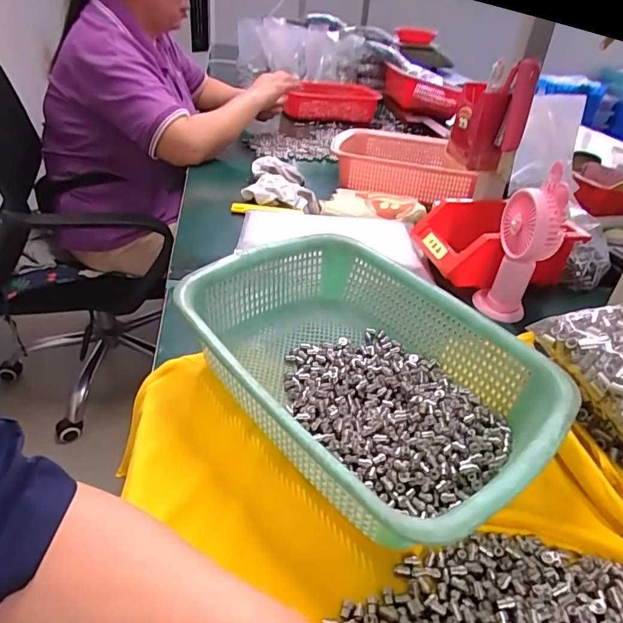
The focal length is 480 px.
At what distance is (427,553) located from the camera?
1.029 feet

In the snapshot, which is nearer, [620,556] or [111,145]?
[620,556]

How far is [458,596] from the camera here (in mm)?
292

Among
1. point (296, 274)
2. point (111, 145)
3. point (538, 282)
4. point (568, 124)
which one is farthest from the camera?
point (111, 145)

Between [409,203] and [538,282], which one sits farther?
[409,203]

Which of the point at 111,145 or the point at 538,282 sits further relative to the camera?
the point at 111,145

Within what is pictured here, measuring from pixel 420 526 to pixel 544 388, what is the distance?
0.182m

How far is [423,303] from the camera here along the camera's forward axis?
0.458 metres

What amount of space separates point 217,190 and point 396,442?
2.535ft

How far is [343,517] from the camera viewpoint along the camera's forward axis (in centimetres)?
33.2

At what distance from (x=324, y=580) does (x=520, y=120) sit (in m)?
0.553

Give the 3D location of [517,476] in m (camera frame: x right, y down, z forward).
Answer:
(0.126, 0.101, 0.292)

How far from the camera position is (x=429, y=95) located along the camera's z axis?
142.0 centimetres

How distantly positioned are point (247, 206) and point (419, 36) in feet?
6.393

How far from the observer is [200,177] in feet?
3.168

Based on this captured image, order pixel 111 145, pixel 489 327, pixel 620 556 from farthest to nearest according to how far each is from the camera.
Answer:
pixel 111 145 → pixel 489 327 → pixel 620 556

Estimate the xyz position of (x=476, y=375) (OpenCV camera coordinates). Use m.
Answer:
(0.149, 0.058, 0.432)

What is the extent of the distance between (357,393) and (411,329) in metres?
0.104

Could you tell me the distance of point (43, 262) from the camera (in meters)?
1.166

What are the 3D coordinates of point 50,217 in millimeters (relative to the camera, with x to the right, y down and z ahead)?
(-523, -187, 955)

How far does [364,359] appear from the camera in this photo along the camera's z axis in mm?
447

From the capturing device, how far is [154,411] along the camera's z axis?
394 mm

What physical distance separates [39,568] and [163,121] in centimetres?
84.1
